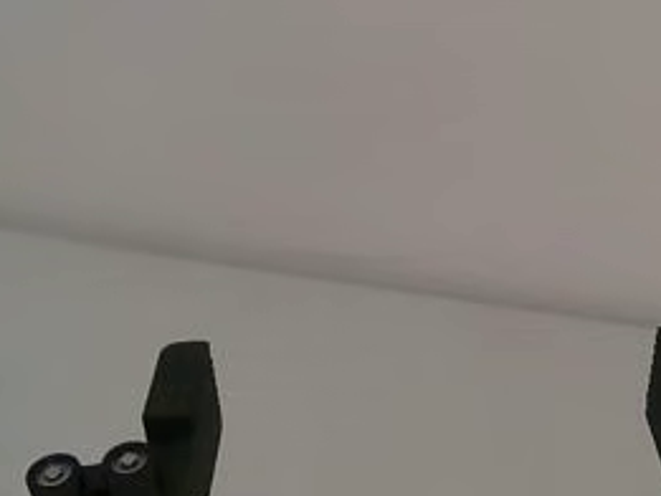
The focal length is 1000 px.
**Between the surface at (41, 439) and the surface at (198, 266), how much farther out is the latter, in inches?**
3.9 inches.

**Between the surface at (335, 393) and the surface at (287, 148), how much farther out is the latter, in inches?**
2.4 inches.

**Between the surface at (479, 454) and the surface at (338, 137), how much farther out is the latter, in inches?**
3.2 inches.

